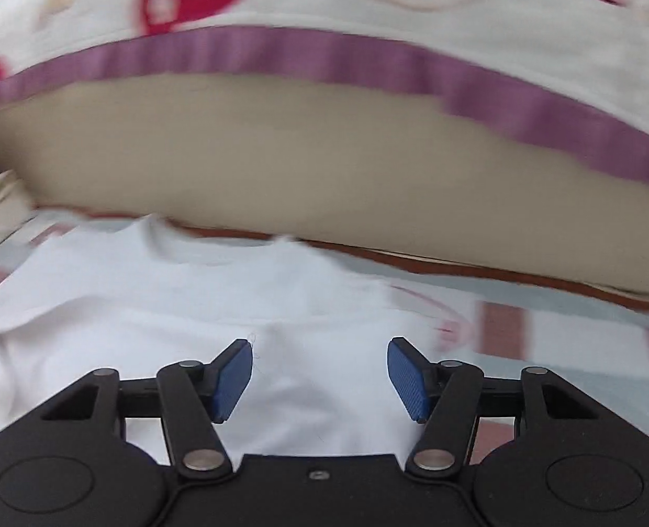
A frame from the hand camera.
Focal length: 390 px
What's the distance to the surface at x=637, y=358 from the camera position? about 0.254m
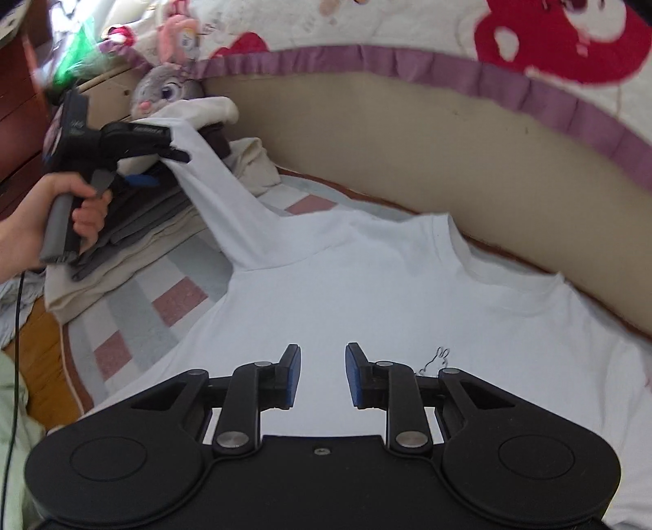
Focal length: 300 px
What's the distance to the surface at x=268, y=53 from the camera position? about 0.433m
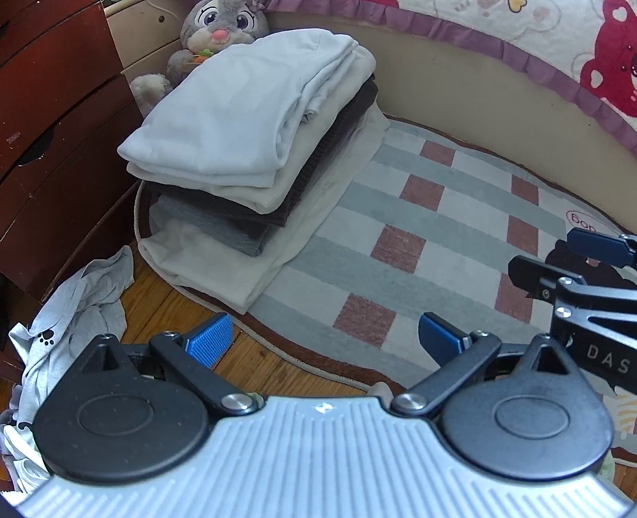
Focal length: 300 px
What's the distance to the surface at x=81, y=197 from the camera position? about 0.365m
